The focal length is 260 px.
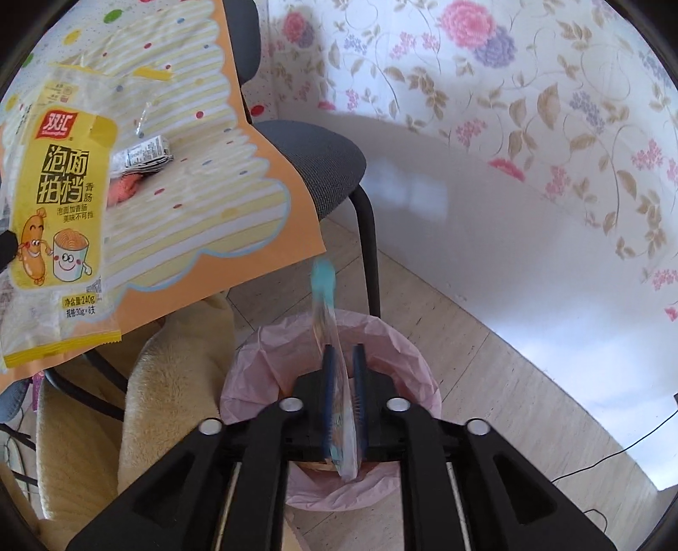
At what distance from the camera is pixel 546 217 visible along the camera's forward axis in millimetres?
368

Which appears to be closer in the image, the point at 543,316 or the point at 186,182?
the point at 186,182

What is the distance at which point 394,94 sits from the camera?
443mm

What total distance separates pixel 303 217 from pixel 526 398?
2.294 feet

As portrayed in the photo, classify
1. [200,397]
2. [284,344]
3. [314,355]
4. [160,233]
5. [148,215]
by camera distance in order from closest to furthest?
[160,233] < [148,215] < [200,397] < [284,344] < [314,355]

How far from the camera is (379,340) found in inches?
13.76

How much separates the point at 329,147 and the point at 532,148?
0.358m

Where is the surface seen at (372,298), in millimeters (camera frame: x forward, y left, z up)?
(411, -49, -15)

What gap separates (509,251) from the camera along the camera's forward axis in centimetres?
47.8

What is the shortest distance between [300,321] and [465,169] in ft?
1.414

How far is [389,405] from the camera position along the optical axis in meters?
0.075

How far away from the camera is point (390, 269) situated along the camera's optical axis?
786mm

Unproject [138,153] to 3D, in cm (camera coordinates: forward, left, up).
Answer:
(28.7, 33.3, 22.3)

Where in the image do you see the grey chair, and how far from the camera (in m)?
(314, 161), 0.251 m

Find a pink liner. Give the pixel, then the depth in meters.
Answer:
(276,352), 0.363 meters

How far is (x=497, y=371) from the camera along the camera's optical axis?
0.577 meters

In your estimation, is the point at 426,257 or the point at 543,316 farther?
the point at 426,257

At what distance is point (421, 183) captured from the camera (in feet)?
1.817

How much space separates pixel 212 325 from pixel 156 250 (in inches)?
9.33

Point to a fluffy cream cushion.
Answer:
(170, 382)
